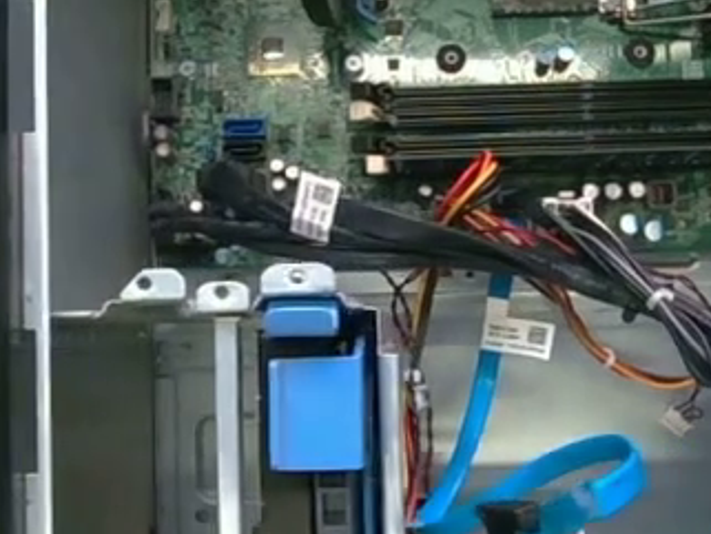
**Question:** Say how far the point at (313,397) is from the surface at (583,218).
**Answer:** 14.0 centimeters.

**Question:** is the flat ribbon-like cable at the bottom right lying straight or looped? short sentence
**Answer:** It's curled into a loop.

**Question:** what is distance of the point at (313,397) to the camera
**Answer:** 20.6 centimeters.

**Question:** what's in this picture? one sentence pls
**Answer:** The inside of a computer case, with a circuit board along the top, bundled cables across the middle and a metal bay with a latch-like plastic part at the lower left.

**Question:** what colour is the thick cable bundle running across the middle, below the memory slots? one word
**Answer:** Black

